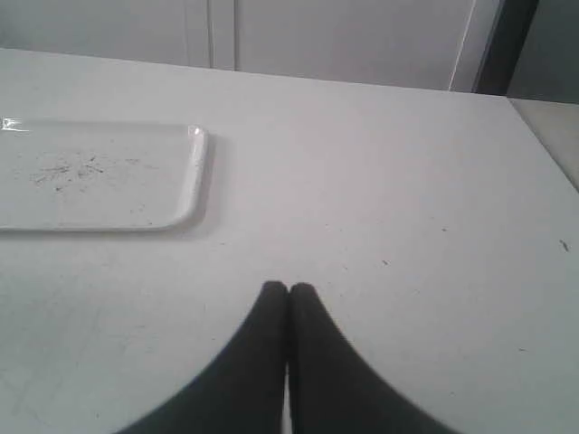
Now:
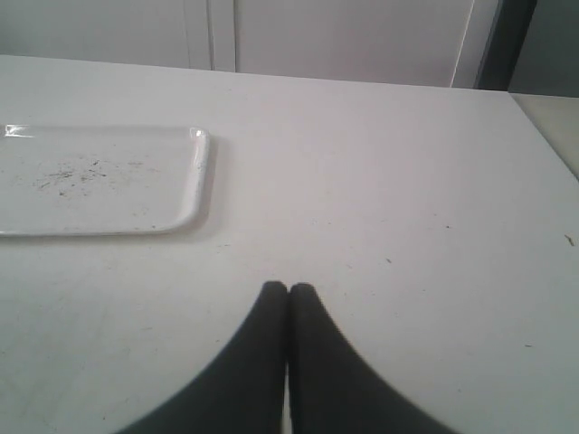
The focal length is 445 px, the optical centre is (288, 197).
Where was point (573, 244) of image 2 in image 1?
[567, 249]
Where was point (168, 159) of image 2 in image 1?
[166, 156]
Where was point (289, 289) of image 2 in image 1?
on the gripper
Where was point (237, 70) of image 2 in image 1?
[236, 68]
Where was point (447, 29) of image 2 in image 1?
[447, 32]
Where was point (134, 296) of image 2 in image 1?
[129, 293]
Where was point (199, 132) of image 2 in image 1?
[197, 130]
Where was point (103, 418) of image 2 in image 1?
[96, 415]
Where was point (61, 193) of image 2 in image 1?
[57, 189]
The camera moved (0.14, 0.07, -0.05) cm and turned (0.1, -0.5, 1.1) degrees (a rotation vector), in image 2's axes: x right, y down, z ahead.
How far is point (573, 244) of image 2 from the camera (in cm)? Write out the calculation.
Same point in image 1: (567, 249)
Lens distortion: small
Corrected for the turn = (567, 249) rotated by (-0.1, 0.5, -1.1) degrees = (573, 245)
Disparity in y = 245 - 244 = 1 px, too small to triangulate
Estimated depth ≈ 39.2 cm
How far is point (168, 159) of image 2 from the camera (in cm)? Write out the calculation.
Same point in image 1: (166, 156)
Lens distortion: small
Corrected for the turn = (166, 156) rotated by (-0.1, 0.5, -1.1) degrees = (169, 159)
Disparity in x = 169 - 168 = 1 px, too small to triangulate
Estimated depth ≈ 48.4 cm
